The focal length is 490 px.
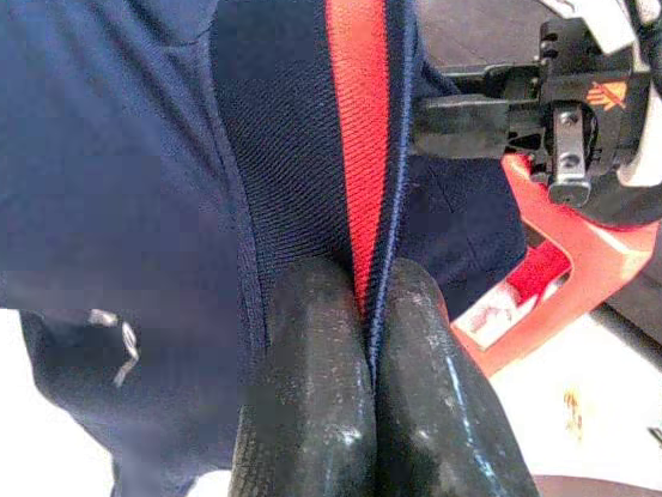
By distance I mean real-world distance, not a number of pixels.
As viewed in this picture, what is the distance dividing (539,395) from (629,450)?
0.22m

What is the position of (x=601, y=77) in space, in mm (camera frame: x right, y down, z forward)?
(86, -54, 154)

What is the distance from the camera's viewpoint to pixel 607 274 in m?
0.71

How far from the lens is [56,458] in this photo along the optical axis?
667 mm

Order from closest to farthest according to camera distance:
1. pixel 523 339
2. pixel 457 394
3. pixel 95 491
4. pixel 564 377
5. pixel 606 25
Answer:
1. pixel 457 394
2. pixel 606 25
3. pixel 95 491
4. pixel 523 339
5. pixel 564 377

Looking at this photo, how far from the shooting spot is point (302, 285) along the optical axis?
0.07 m

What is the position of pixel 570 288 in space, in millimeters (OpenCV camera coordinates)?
(377, 62, 763)

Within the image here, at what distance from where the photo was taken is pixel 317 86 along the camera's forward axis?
10.4 cm

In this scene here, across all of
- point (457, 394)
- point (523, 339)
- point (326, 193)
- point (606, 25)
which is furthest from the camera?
point (523, 339)

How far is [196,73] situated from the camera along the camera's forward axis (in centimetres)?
12.7

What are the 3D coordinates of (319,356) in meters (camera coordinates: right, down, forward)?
(-0.001, 0.014, 0.060)

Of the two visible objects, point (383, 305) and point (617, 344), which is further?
point (617, 344)

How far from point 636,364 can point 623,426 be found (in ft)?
0.64

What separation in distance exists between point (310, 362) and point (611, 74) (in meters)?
0.15

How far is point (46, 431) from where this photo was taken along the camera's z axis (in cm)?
67.9

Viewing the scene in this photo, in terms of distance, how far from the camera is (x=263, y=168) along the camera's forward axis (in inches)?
4.41

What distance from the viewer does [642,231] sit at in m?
0.68

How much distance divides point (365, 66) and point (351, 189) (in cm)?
2.4

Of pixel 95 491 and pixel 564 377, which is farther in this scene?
pixel 564 377

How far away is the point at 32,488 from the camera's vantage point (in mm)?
641

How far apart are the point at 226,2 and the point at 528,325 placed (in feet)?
2.72

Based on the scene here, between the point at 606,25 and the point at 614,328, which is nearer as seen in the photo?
the point at 606,25

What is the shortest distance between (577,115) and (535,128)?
0.02 metres
